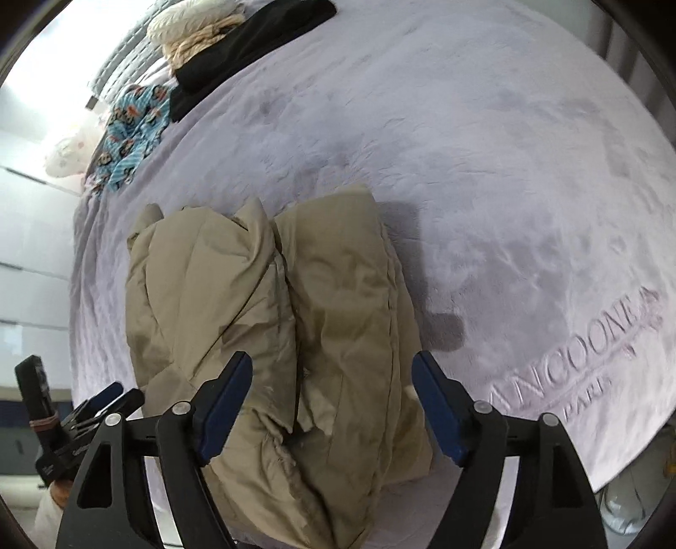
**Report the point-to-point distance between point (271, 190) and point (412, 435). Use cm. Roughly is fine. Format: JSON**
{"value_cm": 29}

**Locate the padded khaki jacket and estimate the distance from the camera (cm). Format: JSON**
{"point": [295, 320], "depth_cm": 17}

